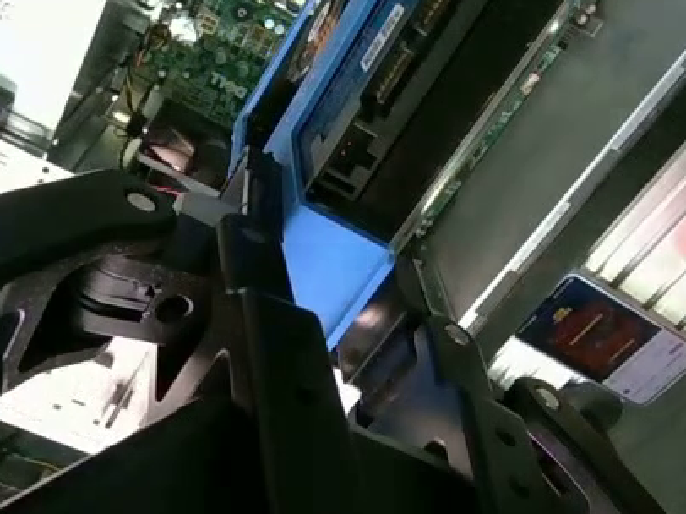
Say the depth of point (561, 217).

34 cm

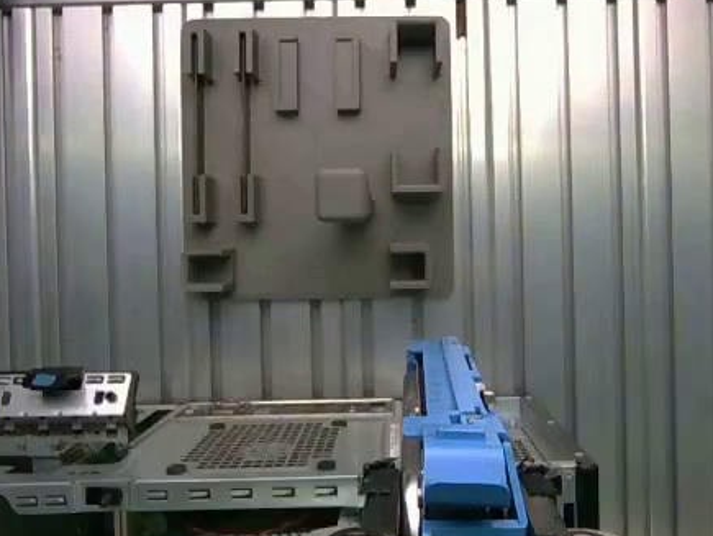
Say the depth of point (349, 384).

51 cm

